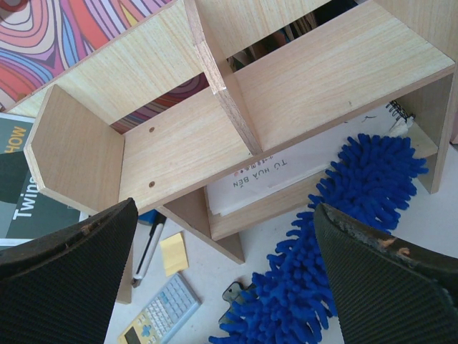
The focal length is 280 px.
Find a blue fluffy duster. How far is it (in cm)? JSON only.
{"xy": [288, 307], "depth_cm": 27.8}
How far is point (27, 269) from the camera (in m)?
0.069
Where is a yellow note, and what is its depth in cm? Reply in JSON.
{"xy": [174, 257], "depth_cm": 56.6}
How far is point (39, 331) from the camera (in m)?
0.077
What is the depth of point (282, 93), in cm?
31.3
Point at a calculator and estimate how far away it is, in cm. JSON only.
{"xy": [174, 304], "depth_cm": 49.9}
